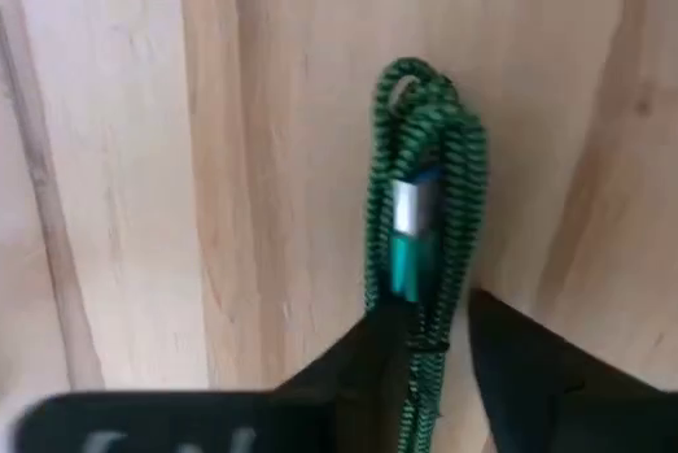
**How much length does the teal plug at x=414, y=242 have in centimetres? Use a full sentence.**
Based on the photo, the length of the teal plug at x=414, y=242 is estimated at 2.8 cm.

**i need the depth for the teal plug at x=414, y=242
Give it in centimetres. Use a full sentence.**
The teal plug at x=414, y=242 is at a depth of 8.9 cm.

